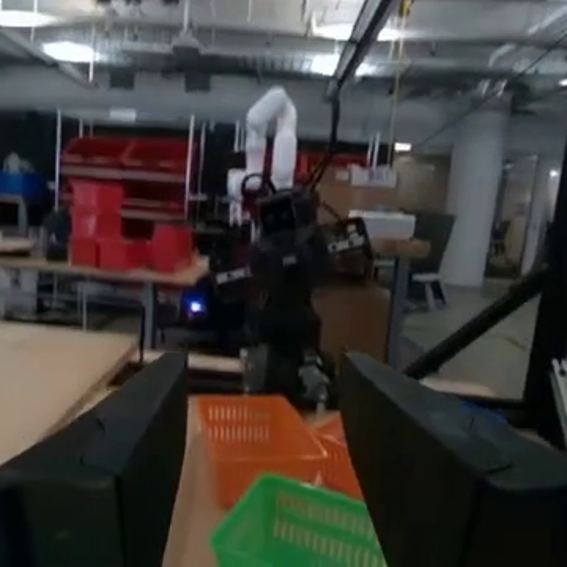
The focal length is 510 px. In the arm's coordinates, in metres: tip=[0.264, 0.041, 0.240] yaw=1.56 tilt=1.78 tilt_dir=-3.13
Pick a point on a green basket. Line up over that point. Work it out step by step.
Green basket: pixel (296, 525)
Spot straight below the gripper: below the image
Offset right in the image: about 0.066 m
Offset up in the image: about 0.301 m
Image right, in the arm's axes = (cos(yaw), sin(yaw)) = (cos(1.56), sin(1.56)) = (0.011, 1.000)
Image up, in the arm's axes = (-sin(yaw), cos(yaw)) = (-1.000, 0.011)
Move = offset right * image right + offset up * image up = 0.066 * (0.011, 1.000) + 0.301 * (-1.000, 0.011) = (-0.300, 0.069) m
Target = tip + move = (0.264, 0.041) + (-0.300, 0.069) = (-0.036, 0.110) m
Distance to move = sqrt((-0.300)^2 + 0.069^2) = 0.308 m
Already lined up (within 0.02 m)? 0.308 >= 0.02, so no
